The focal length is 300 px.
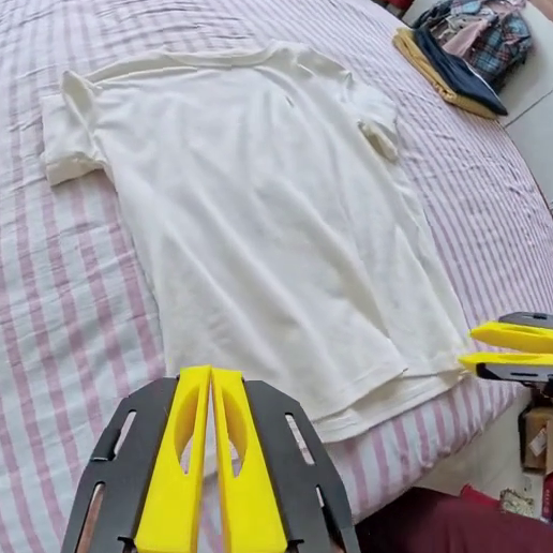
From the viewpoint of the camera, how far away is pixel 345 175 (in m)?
0.513

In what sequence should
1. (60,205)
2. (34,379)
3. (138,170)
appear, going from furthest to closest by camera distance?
(138,170), (60,205), (34,379)

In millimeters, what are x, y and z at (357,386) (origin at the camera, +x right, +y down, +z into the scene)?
(108, 132, 365)

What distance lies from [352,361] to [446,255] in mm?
321

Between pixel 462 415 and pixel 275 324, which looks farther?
pixel 462 415

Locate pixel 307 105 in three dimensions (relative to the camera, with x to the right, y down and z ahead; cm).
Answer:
(7.2, -33.3, 56.3)

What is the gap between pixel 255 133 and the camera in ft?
1.595

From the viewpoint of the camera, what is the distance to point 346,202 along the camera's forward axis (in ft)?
1.601

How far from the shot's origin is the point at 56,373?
10.37 inches

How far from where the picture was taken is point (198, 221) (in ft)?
1.274

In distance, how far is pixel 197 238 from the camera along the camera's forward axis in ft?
1.240

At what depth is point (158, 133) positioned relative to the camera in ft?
1.419

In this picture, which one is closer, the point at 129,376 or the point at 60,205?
the point at 129,376

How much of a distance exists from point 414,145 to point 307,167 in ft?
1.148

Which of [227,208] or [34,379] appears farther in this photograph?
[227,208]

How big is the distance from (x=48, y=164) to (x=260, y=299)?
0.362 metres

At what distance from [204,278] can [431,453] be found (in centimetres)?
41.5

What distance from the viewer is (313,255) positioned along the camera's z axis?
425 mm

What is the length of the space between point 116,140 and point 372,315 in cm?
44.8

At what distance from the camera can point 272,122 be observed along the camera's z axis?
510mm

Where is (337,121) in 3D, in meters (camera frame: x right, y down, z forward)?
(0.126, -0.302, 0.569)

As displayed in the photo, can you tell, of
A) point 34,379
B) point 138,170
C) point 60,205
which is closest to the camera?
point 34,379

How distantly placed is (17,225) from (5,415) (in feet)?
0.821
